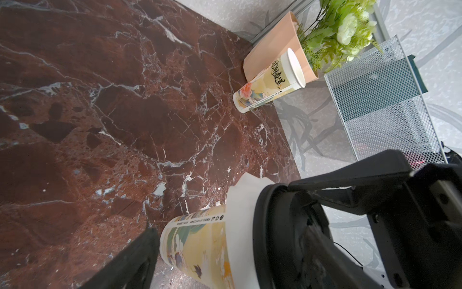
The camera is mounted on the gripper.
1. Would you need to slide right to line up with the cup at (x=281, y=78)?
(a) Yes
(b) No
(a) Yes
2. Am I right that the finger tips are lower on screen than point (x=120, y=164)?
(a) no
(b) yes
(b) yes
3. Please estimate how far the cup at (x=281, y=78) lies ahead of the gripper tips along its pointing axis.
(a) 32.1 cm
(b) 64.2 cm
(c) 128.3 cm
(a) 32.1 cm
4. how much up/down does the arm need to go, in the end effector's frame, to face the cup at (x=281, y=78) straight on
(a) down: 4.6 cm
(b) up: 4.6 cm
(b) up: 4.6 cm
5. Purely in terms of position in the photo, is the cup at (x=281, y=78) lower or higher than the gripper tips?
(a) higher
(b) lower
(a) higher
